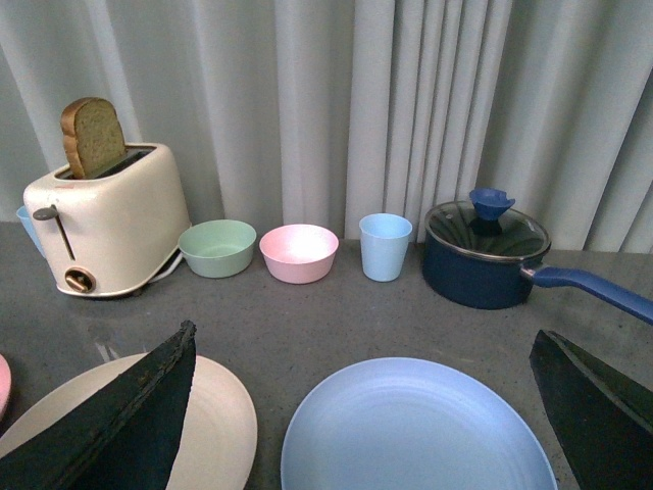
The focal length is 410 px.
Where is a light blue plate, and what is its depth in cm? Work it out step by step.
Location: (418, 429)
Edges: (290, 423), (525, 423)
Apparent size = 525 - 290 = 235 px
Physical size: about 21.2 cm
Distance from the camera = focal length * physical size / apparent size = 410 * 21.2 / 235 = 37.0 cm
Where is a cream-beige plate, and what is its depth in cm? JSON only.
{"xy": [219, 408], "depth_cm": 38.9}
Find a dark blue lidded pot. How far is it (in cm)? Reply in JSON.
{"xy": [485, 250], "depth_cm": 51.5}
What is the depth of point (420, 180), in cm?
64.9
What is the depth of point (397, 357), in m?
0.428
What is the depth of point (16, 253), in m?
0.658
